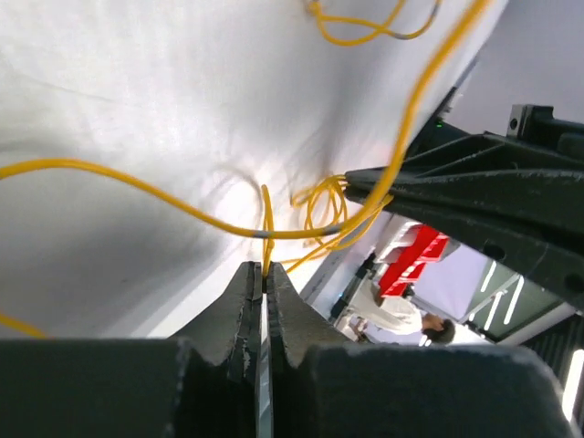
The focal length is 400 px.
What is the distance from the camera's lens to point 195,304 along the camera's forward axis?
16.1 cm

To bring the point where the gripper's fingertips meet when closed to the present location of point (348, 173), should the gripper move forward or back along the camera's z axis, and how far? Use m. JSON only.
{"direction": "forward", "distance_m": 0.075}

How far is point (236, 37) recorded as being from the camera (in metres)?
0.094

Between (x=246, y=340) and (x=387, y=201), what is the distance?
0.150m

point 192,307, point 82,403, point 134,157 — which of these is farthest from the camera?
point 192,307

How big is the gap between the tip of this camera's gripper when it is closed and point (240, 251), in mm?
28

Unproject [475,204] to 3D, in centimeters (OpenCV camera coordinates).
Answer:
(8.3, -0.7, 18.7)

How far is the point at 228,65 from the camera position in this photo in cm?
9.8

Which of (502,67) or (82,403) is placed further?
(502,67)

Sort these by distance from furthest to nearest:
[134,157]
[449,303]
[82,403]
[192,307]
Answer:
[449,303], [192,307], [134,157], [82,403]

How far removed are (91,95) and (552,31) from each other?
83.8 cm

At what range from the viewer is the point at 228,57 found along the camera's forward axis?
0.315 ft

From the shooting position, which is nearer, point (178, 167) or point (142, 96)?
point (142, 96)

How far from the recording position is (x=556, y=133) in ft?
0.676

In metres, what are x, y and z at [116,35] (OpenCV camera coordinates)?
(-0.030, -0.031, 0.066)

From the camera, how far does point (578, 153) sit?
0.174 m

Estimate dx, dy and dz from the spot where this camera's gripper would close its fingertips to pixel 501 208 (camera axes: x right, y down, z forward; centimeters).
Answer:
(10.4, -2.3, 3.1)

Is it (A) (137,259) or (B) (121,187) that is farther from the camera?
(A) (137,259)

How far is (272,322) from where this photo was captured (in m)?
0.088

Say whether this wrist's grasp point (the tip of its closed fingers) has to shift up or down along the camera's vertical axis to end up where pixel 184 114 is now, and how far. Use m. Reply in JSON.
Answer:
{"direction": "up", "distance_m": 0.043}

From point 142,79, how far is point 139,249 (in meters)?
0.048

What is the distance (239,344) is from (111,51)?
0.186 feet

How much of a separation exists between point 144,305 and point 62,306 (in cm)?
3.5

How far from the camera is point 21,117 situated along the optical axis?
5.8 cm

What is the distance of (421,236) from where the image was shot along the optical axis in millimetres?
1067

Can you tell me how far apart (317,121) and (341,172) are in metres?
0.095

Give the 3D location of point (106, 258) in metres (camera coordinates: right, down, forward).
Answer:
(-0.046, 0.010, 0.094)
